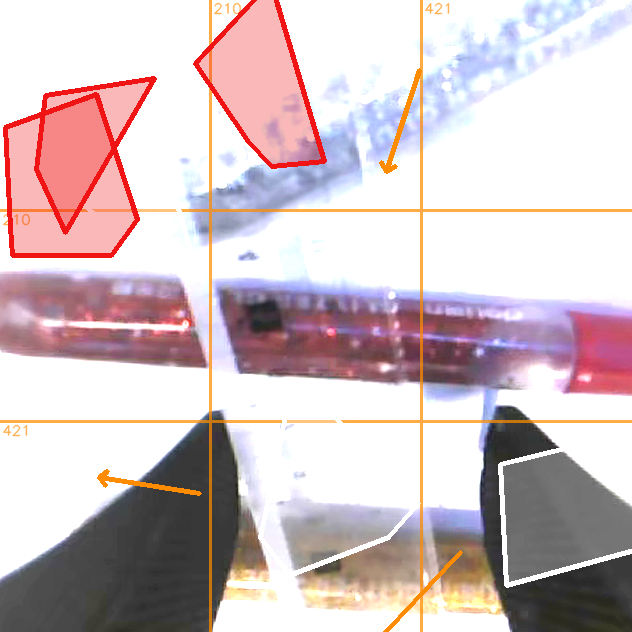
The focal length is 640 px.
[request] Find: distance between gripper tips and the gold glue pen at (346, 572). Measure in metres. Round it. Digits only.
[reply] 0.03
